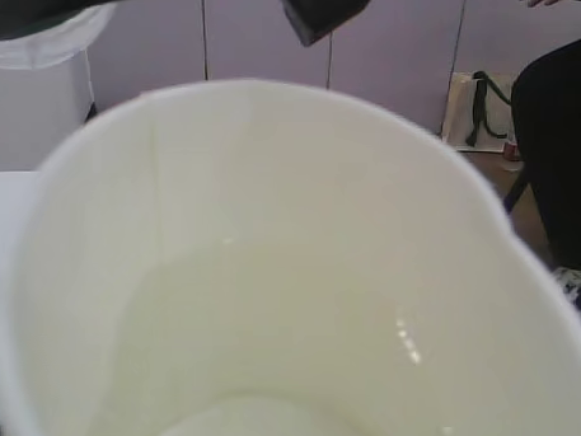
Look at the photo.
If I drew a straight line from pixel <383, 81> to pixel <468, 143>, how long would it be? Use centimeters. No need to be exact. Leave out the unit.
34
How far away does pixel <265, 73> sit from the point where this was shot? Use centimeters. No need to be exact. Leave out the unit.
201
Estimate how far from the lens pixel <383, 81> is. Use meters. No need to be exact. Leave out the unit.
2.06
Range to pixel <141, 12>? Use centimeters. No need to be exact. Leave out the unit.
188
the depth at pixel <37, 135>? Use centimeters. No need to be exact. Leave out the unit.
145
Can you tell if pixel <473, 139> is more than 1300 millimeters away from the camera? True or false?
True.
